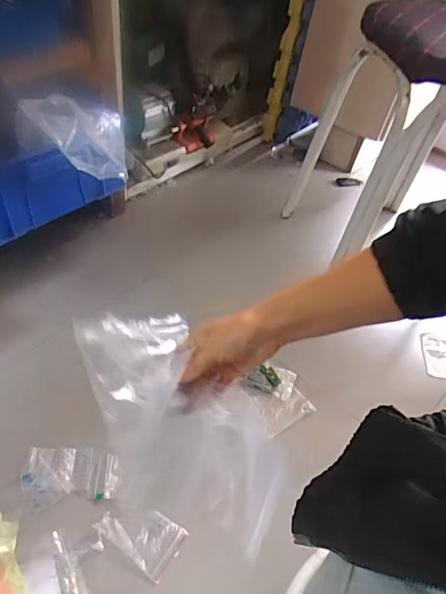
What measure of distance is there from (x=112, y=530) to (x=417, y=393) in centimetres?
58.8

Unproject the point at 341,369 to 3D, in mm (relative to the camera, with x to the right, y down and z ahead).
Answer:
(214, 137, 838)

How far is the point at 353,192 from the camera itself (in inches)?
51.48

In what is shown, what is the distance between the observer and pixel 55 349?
0.910 m

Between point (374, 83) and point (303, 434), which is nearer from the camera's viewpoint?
point (303, 434)

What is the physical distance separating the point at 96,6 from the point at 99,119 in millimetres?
178

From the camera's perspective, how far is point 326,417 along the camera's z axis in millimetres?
779

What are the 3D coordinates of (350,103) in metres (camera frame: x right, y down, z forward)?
(0.303, -0.465, 1.181)

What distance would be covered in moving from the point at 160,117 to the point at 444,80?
648mm

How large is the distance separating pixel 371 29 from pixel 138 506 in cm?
84.1

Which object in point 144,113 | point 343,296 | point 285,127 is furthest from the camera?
point 285,127

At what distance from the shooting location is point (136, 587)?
0.545m

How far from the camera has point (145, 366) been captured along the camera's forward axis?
0.451 meters

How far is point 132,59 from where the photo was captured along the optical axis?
109.5 cm

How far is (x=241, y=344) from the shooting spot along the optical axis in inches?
17.32

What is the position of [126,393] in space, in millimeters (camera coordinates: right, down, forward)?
(-94, 94, 418)

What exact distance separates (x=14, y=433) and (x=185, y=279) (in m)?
0.560

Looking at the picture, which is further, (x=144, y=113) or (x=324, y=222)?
(x=324, y=222)

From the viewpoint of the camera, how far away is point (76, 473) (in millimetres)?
645

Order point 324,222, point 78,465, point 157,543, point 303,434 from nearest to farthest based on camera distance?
1. point 157,543
2. point 78,465
3. point 303,434
4. point 324,222

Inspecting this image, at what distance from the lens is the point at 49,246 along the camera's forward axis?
0.987 metres

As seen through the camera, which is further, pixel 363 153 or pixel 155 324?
pixel 363 153

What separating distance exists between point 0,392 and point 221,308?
23.45 inches
